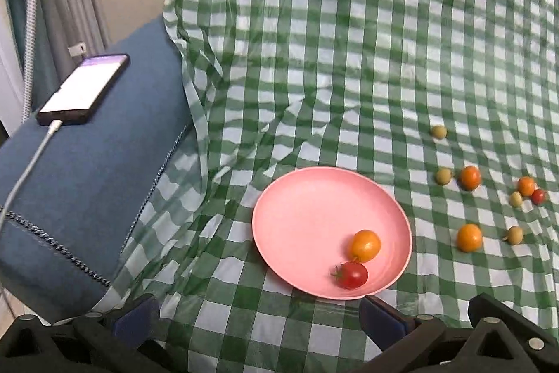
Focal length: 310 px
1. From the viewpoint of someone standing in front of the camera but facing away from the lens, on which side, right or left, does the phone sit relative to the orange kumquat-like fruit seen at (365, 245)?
left
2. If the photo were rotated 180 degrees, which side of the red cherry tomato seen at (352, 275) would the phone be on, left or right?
right
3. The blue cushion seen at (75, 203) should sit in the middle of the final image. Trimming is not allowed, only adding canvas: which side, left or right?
left
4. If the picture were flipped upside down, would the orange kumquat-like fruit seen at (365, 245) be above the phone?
yes
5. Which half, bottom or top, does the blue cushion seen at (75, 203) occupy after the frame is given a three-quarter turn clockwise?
bottom
